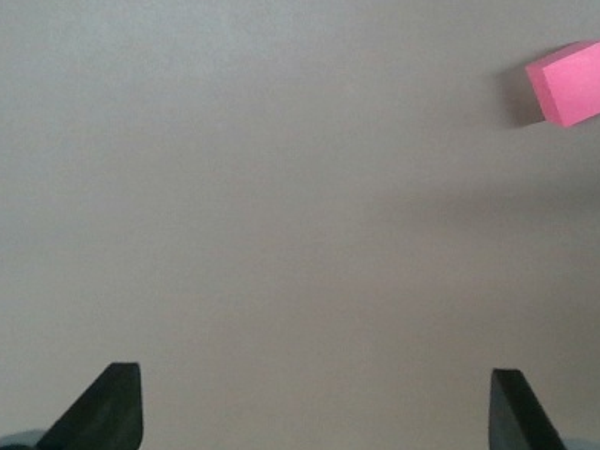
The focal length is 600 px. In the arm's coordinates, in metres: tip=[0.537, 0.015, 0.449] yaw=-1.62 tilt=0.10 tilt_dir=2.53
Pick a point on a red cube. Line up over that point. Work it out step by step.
Red cube: at (576, 81)
Where the gripper would land: (366, 163)
Gap right in the image ≈ 0.189 m
Gap up in the image ≈ 0.080 m
Image right, in the arm's axes = (cos(yaw), sin(yaw)) = (cos(-1.62), sin(-1.62)) = (-0.049, -0.999)
Image up, in the arm's axes = (-sin(yaw), cos(yaw)) = (0.999, -0.049)
Move = gap right × image right + gap up × image up = 0.189 × (-0.049, -0.999) + 0.080 × (0.999, -0.049) = (0.071, -0.193) m
Target = tip + move = (0.537, 0.015) + (0.071, -0.193) = (0.608, -0.178) m
Length of the move = √(0.071² + (-0.193)²) = 0.206 m
Lined up before moving (within 0.02 m)? 0.206 ≥ 0.02, so no
